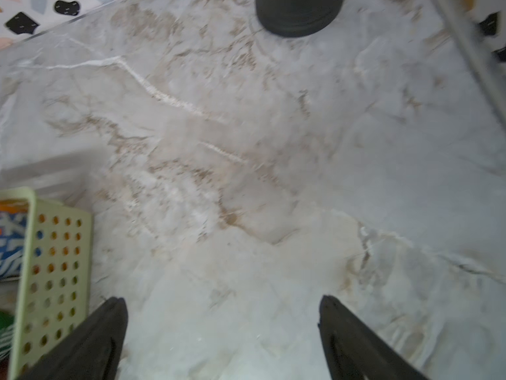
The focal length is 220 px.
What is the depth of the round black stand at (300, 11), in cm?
26.7
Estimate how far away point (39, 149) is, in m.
0.340
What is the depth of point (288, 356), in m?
0.205
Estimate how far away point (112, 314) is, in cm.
8.8
